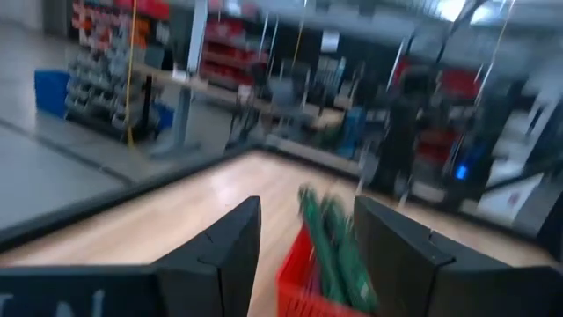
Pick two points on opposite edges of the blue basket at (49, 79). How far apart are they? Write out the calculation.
True span ≈ 47.7 cm
Edge pixels: (51, 70), (51, 114)
Span in the image = 114 - 70 = 44 px
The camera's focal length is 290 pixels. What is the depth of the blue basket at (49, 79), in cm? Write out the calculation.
Distance = focal length * true span / span in the image = 290 * 47.7 / 44 = 314.4 cm
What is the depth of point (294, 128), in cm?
245.4
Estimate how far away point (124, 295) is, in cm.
3.6
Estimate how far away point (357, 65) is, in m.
4.35
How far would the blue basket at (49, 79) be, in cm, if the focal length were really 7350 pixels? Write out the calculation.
Distance = focal length * true span / span in the image = 7350 * 47.7 / 44 = 7968.1 cm
